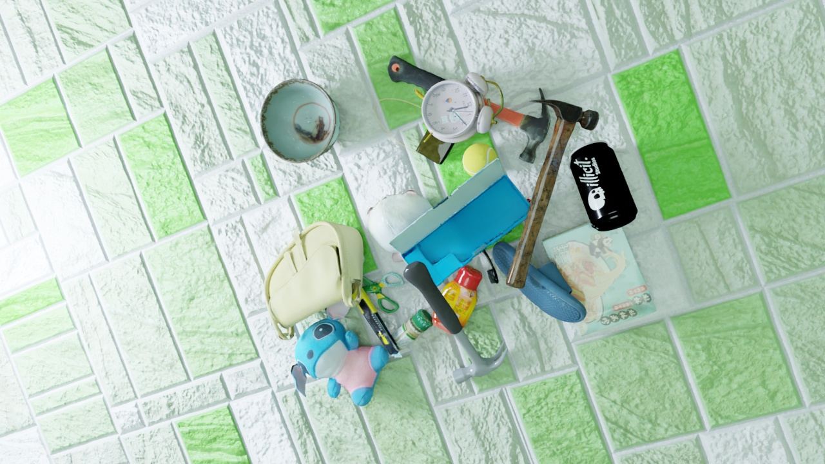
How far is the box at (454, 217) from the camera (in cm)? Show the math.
Edges: (407, 264), (513, 184)
Physical span ≈ 23.5 cm
Span in pixels = sqrt((513 - 407)^2 + (264 - 184)^2) = 133 px
Focal length ≈ 590 px
Distance = focal length * physical span / span in pixels = 590 * 23.5 / 133 = 104.2 cm
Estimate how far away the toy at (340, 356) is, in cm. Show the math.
Edges: (295, 347), (375, 383)
Physical span ≈ 18.1 cm
Span in pixels = sqrt((375 - 295)^2 + (383 - 347)^2) = 88 px
Distance = focal length * physical span / span in pixels = 590 * 18.1 / 88 = 121.4 cm
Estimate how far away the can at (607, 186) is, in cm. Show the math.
Edges: (586, 144), (619, 228)
Physical span ≈ 15.7 cm
Span in pixels = sqrt((619 - 586)^2 + (228 - 144)^2) = 90 px
Distance = focal length * physical span / span in pixels = 590 * 15.7 / 90 = 102.9 cm
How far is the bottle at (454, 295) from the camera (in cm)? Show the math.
Edges: (473, 267), (443, 331)
Physical span ≈ 13.7 cm
Span in pixels = sqrt((473 - 443)^2 + (331 - 267)^2) = 71 px
Distance = focal length * physical span / span in pixels = 590 * 13.7 / 71 = 113.8 cm
